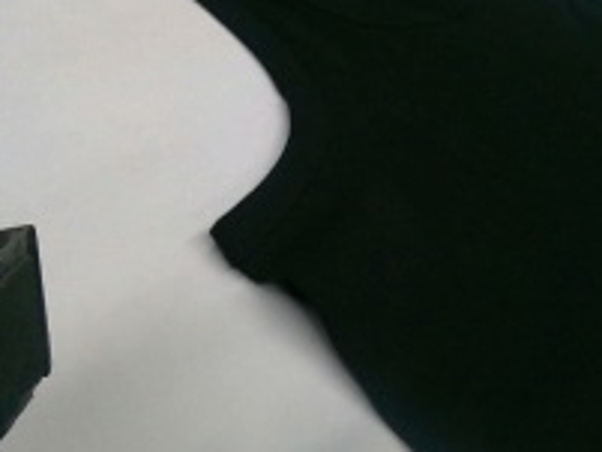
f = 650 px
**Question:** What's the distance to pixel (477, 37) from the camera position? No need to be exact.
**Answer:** 14 inches

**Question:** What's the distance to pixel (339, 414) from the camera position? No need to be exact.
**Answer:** 8 inches

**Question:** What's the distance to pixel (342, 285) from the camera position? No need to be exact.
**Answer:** 9 inches

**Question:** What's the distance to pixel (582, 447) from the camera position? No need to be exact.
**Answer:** 8 inches

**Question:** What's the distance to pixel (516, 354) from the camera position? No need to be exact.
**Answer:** 9 inches

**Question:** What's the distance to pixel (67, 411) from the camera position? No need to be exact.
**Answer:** 8 inches

